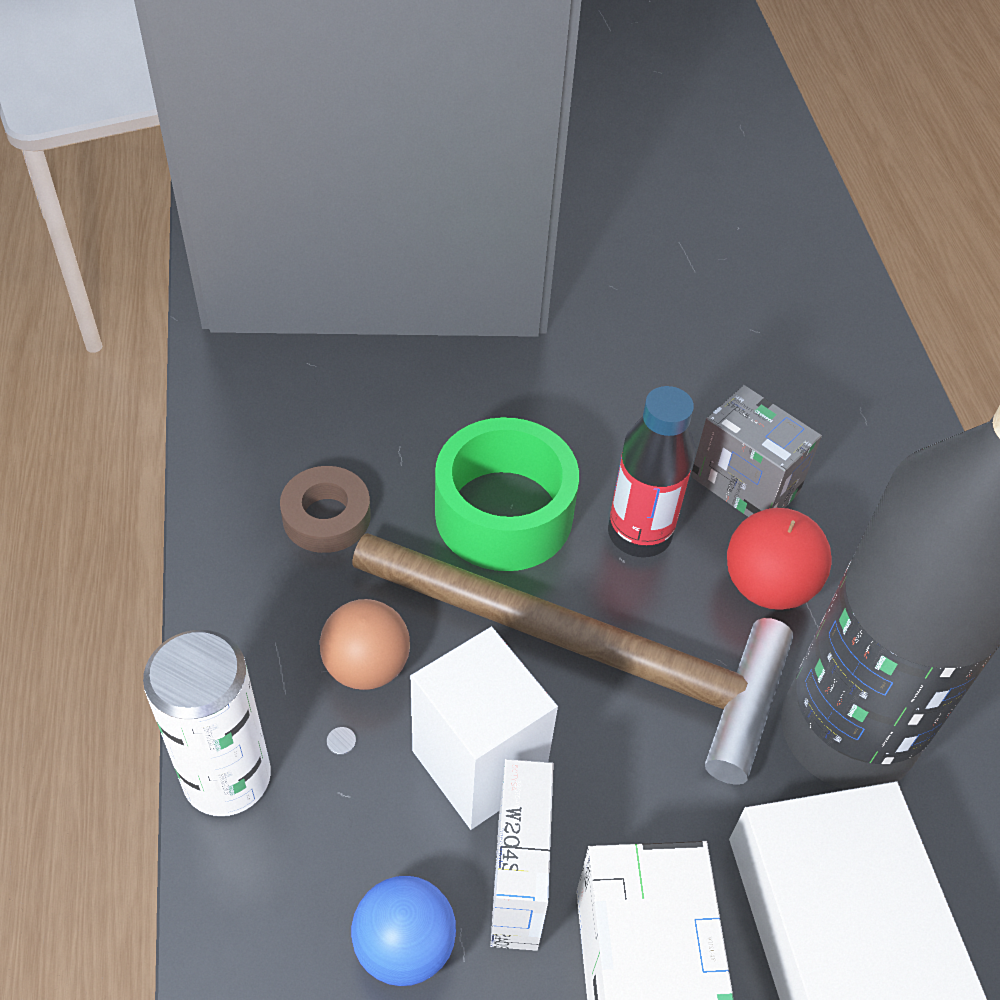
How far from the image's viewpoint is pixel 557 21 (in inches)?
30.30

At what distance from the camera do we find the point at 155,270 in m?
2.330

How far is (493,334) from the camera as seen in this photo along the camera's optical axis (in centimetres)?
98.8

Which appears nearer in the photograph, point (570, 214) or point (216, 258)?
point (216, 258)

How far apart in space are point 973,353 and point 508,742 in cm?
188.3

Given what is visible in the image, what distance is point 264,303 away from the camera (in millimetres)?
954

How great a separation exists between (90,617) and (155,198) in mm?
974

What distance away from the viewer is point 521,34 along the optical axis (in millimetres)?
776

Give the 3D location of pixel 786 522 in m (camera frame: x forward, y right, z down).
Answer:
(0.810, 0.188, 0.015)

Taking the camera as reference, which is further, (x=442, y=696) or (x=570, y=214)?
(x=570, y=214)

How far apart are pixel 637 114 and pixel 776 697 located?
2.036ft

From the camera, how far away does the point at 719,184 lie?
111.6 centimetres

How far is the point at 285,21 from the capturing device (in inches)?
30.10

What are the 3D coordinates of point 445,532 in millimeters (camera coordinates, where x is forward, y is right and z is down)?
(855, -38, 22)

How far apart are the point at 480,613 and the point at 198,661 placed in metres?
0.222

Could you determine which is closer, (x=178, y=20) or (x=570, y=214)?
(x=178, y=20)

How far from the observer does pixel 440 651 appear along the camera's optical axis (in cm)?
81.2
